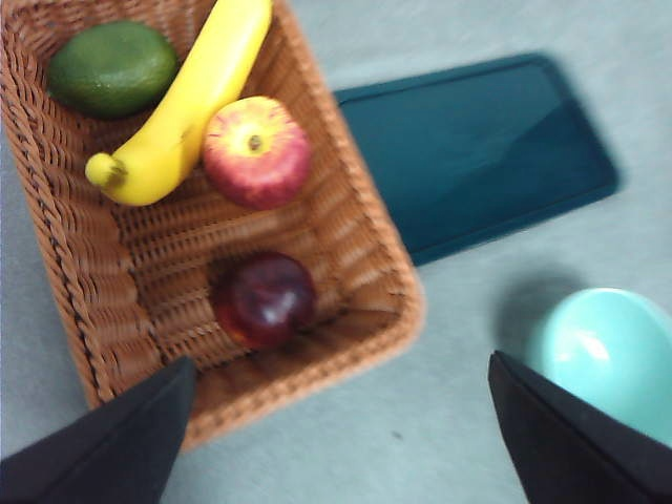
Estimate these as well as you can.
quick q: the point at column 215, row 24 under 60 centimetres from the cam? yes
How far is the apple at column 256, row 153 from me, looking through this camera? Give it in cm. about 29.4 centimetres
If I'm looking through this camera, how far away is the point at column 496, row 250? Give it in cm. about 40.3 centimetres
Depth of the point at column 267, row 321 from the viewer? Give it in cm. about 27.2 centimetres
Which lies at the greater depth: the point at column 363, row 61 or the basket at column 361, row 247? the point at column 363, row 61
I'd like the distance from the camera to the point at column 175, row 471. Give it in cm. about 29.7 centimetres
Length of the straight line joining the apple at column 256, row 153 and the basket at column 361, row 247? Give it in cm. about 9.2 centimetres
